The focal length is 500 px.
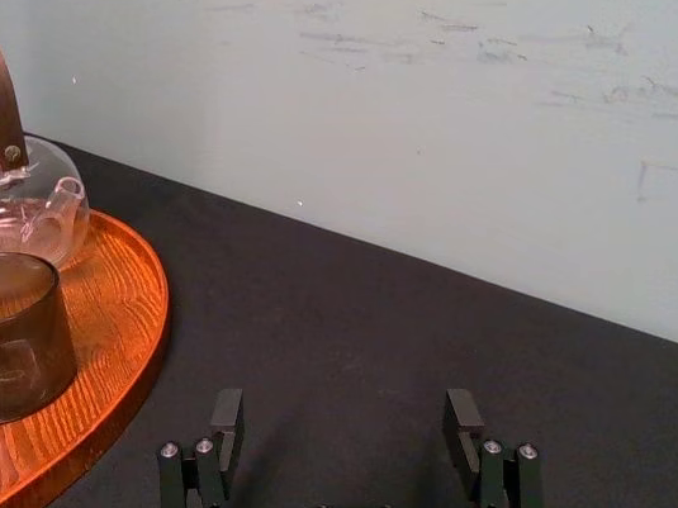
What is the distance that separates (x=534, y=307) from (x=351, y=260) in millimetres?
142

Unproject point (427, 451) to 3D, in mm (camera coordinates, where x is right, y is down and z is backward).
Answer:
(45, 100, -251)

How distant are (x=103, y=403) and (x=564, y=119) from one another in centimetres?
32.6

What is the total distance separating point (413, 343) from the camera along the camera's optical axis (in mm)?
322

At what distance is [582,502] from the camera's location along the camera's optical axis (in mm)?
231

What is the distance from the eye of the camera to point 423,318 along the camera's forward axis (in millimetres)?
345

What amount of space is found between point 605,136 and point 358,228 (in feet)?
0.652

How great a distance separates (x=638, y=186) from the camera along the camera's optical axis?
1.070 ft

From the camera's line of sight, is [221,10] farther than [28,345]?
Yes

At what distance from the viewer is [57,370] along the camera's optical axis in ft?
0.812

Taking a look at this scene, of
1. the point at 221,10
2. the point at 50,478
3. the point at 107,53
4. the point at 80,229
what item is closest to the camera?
the point at 50,478

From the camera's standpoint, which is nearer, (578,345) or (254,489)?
(254,489)

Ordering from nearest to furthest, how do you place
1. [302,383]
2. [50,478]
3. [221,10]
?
1. [50,478]
2. [302,383]
3. [221,10]

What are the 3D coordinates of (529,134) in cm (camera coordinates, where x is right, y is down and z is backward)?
(13.0, -8.2, -34.3)

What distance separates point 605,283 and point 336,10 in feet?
0.912

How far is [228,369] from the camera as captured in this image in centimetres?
28.7

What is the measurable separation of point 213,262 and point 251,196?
108mm

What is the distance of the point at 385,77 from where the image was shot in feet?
1.216

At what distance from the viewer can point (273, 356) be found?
30.0 cm

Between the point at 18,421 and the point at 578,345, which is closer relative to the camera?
the point at 18,421

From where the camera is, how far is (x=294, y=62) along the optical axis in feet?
1.307

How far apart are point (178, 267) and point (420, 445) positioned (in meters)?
0.221

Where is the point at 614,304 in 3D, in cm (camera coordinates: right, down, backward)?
(19.9, 3.7, -36.4)
